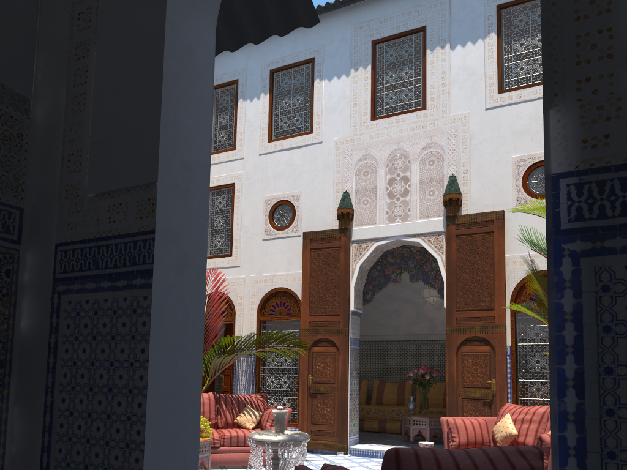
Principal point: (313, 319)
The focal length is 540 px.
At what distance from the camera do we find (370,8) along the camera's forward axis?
6.27m

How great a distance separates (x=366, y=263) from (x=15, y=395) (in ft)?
16.3

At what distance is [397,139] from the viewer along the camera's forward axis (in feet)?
19.5

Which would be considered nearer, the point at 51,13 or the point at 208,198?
the point at 208,198

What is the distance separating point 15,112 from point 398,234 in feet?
15.6

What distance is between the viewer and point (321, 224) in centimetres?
628

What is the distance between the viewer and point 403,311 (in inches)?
320

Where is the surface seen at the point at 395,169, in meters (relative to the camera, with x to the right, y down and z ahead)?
(0.91, -1.66, 5.92)

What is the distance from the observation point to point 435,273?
589cm

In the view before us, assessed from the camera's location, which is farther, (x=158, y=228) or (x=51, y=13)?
(x=51, y=13)

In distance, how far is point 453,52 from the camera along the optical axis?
575cm

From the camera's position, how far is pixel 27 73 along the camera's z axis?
4.64 ft

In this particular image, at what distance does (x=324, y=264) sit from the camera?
611cm

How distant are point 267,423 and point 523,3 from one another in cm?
498

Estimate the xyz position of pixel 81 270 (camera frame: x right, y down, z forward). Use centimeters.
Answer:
(-55, -12, 127)

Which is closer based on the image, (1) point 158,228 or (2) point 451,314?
(1) point 158,228

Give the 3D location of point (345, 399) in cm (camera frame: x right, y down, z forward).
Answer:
(34, 88, 585)

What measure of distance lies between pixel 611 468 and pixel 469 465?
888 mm

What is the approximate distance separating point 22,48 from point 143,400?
100 centimetres

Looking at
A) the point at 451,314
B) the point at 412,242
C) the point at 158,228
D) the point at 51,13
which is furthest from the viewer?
the point at 412,242

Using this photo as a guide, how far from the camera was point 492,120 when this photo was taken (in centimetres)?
549

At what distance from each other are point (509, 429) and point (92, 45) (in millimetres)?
3731

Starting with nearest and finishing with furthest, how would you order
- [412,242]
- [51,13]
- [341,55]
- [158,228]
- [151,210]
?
[158,228] → [151,210] → [51,13] → [412,242] → [341,55]
